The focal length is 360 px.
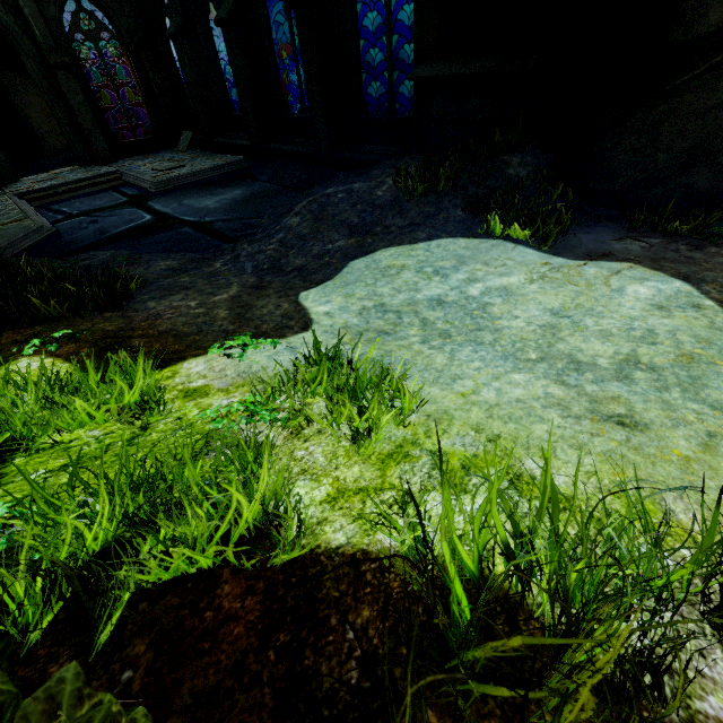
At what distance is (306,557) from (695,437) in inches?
85.2

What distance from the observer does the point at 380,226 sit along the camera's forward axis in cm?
591

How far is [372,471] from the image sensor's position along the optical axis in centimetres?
186

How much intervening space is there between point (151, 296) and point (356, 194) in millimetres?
3931

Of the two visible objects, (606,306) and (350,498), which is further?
(606,306)

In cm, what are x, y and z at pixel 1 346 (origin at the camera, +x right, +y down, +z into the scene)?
(-346, -15, 348)

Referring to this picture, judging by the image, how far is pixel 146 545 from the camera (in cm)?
133

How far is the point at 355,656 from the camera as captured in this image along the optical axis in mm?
1000

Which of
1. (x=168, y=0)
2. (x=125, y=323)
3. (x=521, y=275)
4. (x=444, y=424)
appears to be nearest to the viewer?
(x=444, y=424)

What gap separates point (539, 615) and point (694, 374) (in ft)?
7.63

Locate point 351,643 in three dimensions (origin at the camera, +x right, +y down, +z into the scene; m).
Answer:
(-0.03, 0.81, 1.04)

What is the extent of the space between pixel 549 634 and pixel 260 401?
1.85 metres

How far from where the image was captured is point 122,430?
2207 millimetres

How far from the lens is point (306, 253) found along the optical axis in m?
5.73

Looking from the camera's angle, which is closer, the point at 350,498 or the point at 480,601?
the point at 480,601

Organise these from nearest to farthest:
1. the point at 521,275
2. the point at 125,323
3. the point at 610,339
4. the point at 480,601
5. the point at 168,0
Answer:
the point at 480,601, the point at 610,339, the point at 125,323, the point at 521,275, the point at 168,0

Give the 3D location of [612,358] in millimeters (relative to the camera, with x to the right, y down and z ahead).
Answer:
(1923, -22, 2766)

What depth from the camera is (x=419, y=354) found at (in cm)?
322

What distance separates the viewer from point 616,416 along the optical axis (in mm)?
2172

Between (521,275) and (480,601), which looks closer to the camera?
(480,601)

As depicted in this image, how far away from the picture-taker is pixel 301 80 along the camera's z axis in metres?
9.60

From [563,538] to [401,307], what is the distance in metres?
3.14

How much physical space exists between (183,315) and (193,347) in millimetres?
931
